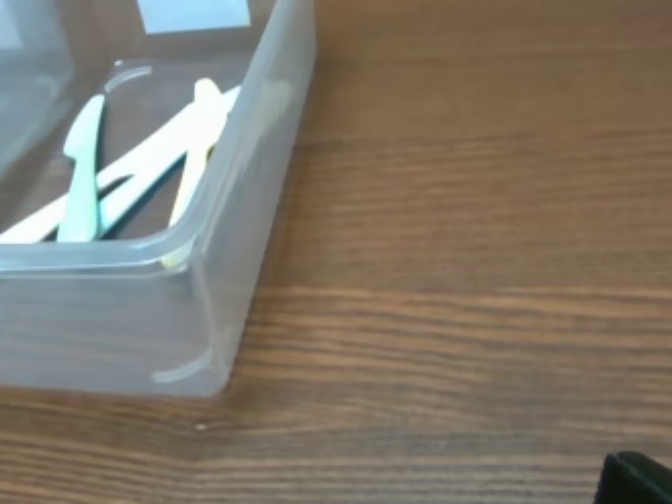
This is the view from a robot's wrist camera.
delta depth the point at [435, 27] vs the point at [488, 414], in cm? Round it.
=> 23cm
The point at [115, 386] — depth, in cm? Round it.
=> 27cm
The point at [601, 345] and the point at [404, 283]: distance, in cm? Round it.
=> 9cm
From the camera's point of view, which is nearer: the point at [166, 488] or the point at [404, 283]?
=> the point at [166, 488]
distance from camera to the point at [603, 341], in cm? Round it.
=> 28cm
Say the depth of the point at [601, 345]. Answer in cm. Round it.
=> 28cm
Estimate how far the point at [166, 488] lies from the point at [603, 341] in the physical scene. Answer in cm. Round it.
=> 18cm
